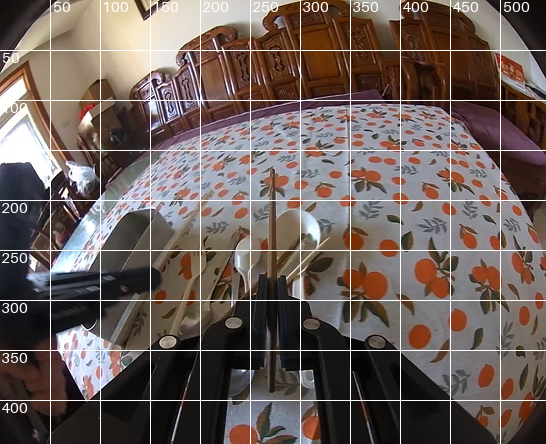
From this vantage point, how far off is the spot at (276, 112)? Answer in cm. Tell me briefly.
95.5 centimetres, roughly.

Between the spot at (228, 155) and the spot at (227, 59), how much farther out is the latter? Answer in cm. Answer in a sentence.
My estimate is 53.9 centimetres.

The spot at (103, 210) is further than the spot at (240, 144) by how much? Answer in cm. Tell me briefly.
Just about 10.1 centimetres.

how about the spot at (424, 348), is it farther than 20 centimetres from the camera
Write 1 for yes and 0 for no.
0

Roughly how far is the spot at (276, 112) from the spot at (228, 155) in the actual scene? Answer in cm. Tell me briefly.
Roughly 66.7 centimetres.

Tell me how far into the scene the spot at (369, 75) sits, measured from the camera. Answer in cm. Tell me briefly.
Maybe 81.5 centimetres.

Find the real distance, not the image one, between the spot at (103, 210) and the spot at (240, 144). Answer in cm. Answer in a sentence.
I get 56.5 centimetres.

